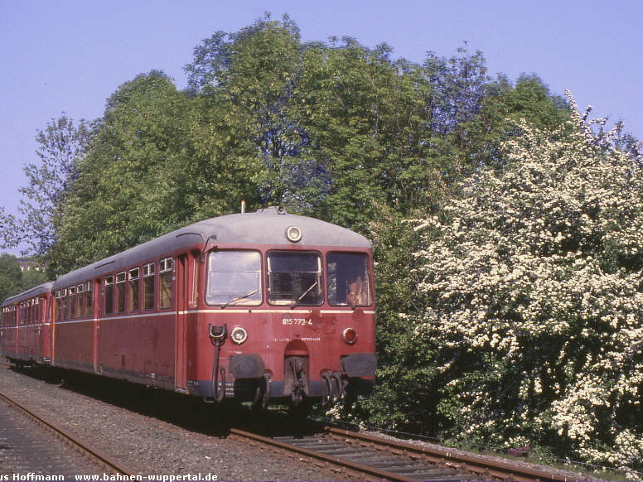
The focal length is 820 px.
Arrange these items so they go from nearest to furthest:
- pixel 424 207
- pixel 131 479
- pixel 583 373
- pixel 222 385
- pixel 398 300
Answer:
pixel 131 479 → pixel 222 385 → pixel 583 373 → pixel 398 300 → pixel 424 207

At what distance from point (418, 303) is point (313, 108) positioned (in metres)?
13.6

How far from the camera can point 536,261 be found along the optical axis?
15187 mm

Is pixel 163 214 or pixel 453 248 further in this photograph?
pixel 163 214

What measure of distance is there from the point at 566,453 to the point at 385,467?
22.1 feet

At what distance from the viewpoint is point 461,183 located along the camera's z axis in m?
18.8

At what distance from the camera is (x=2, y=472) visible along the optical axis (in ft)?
31.6

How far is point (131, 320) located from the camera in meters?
15.5

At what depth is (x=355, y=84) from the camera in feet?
98.5

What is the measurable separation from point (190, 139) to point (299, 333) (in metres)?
20.2

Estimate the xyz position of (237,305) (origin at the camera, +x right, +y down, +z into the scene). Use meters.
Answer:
(-1.23, 0.94, 11.94)

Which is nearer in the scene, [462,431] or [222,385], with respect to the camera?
[222,385]

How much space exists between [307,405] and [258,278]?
264 centimetres

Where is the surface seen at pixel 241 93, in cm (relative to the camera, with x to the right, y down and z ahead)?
(-303, -557, 3096)

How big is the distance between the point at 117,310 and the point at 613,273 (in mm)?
9683

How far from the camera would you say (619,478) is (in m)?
11.8

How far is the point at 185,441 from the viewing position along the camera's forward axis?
1207 centimetres

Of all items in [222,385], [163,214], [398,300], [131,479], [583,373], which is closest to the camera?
[131,479]

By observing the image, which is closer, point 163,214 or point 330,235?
point 330,235

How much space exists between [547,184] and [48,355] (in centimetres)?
1613

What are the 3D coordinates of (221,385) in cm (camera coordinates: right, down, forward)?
(-142, 205, 1162)

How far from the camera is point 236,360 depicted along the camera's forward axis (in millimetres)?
11468

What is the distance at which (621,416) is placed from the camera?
15341mm
